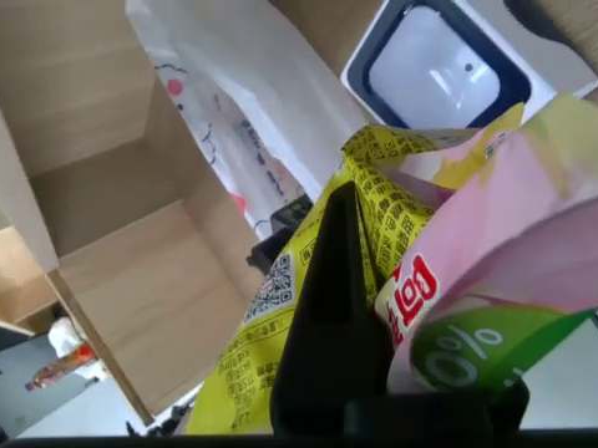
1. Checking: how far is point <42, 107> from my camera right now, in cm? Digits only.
55.6
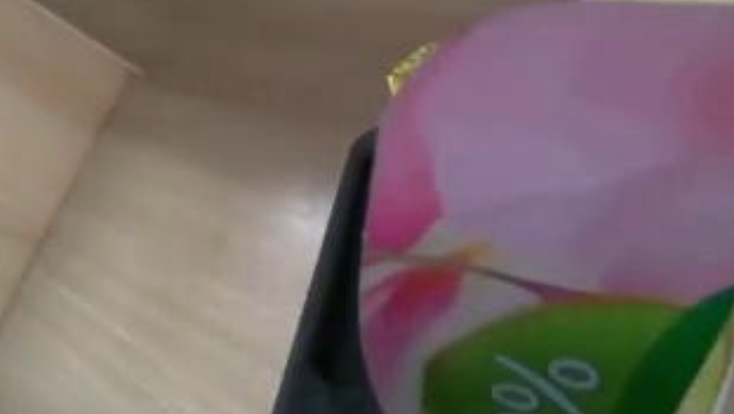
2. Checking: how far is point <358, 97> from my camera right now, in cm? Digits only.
53.1
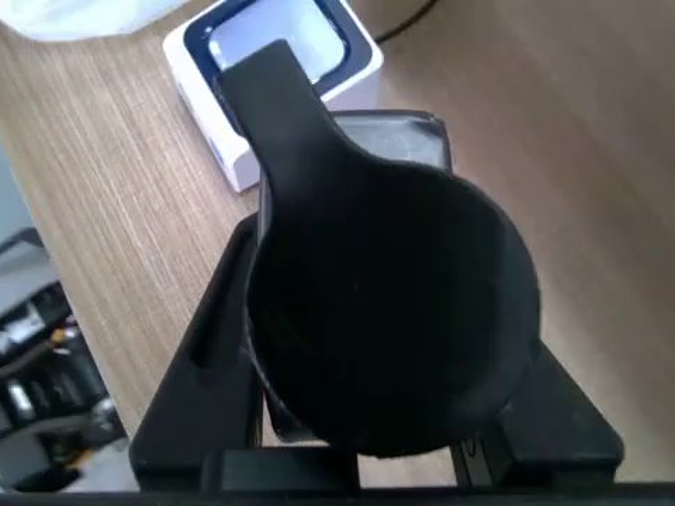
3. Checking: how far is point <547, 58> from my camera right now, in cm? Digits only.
32.6
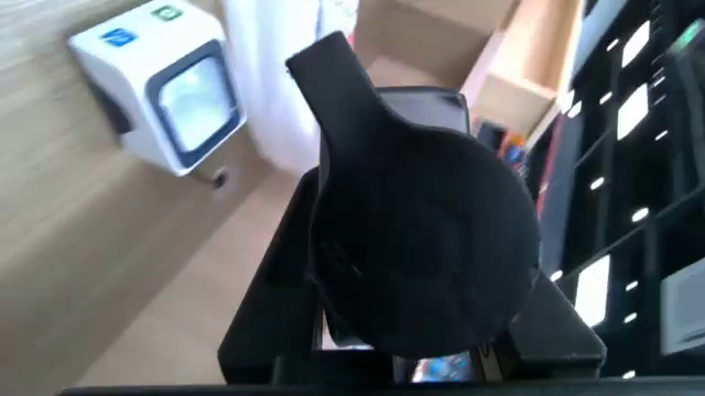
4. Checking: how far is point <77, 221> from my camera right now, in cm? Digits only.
31.9
